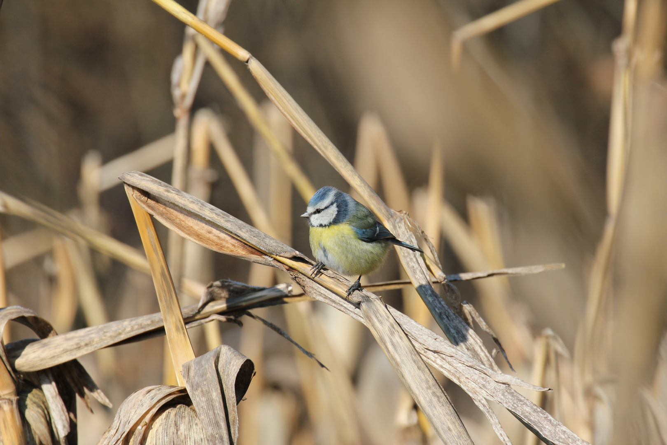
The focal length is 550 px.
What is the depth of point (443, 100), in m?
0.316
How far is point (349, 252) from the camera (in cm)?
56.5
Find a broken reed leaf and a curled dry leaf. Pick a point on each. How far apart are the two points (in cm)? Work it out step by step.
Broken reed leaf: pixel (378, 209), depth ≈ 38.7 cm
Curled dry leaf: pixel (128, 329), depth ≈ 35.6 cm
Difference in the image plane ≈ 18.3 cm
Depth difference = 38.7 - 35.6 = 3.1 cm
Distance = √(difference in the image plane² + depth difference²) = √(18.3² + 3.1²) = 18.6 cm
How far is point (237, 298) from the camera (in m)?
0.376
